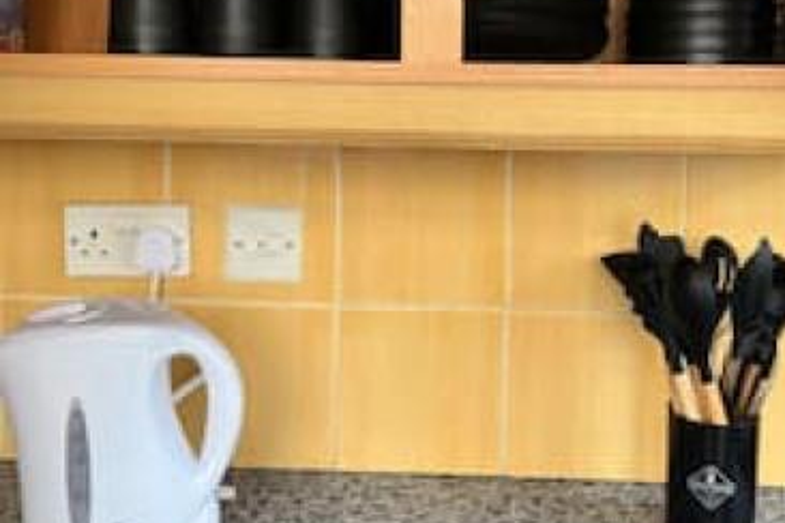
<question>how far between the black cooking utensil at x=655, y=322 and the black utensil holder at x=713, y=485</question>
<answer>I'd say 18 centimetres.</answer>
